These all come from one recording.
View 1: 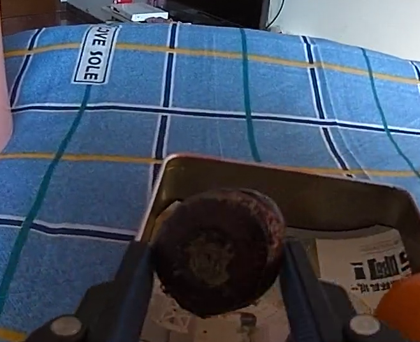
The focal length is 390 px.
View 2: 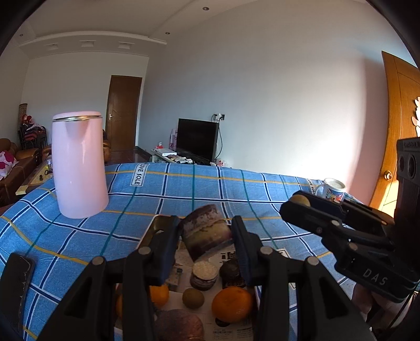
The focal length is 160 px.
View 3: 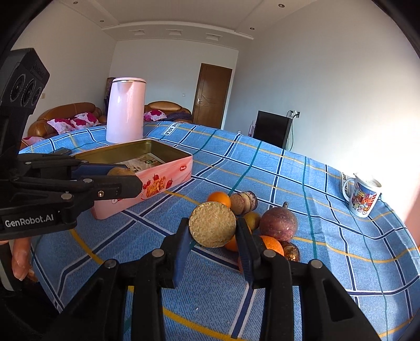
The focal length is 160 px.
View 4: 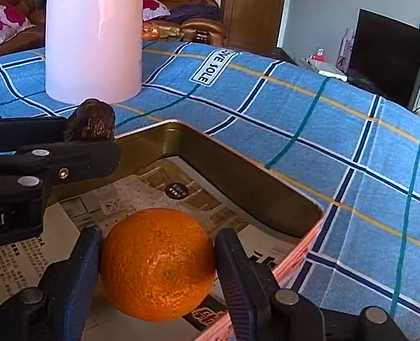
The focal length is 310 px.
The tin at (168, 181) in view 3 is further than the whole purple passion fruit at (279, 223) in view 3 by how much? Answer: 3.5 inches
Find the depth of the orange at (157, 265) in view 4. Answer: 4.2 inches
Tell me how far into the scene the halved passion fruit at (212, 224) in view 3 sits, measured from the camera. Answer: 4.3 inches
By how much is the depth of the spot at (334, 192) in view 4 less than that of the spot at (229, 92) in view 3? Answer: 150.3 inches
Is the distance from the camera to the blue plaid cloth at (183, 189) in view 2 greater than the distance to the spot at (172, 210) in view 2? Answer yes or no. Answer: yes
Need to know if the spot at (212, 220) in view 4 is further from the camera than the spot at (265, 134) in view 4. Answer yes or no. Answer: no
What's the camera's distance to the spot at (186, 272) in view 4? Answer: 4.3 inches
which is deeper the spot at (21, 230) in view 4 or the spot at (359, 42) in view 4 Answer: the spot at (359, 42) in view 4
